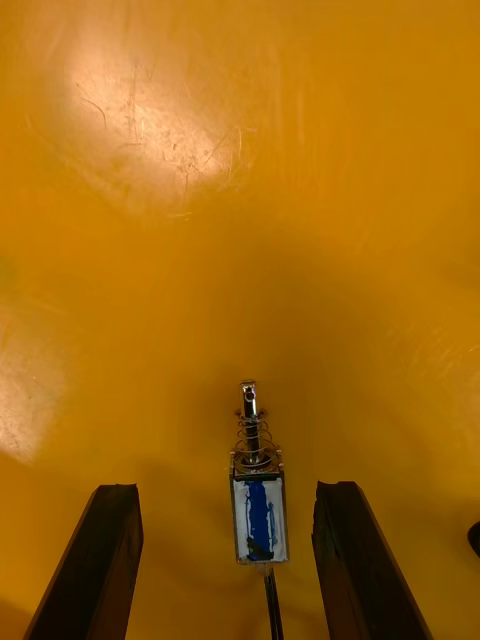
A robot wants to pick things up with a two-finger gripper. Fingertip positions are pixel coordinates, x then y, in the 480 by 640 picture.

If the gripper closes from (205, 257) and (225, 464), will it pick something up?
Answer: No

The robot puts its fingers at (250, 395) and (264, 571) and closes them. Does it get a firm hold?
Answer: Yes

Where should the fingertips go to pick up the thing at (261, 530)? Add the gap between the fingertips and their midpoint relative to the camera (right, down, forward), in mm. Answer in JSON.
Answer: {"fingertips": [[193, 494], [318, 479]], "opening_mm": 38, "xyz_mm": [8, 53, 118]}

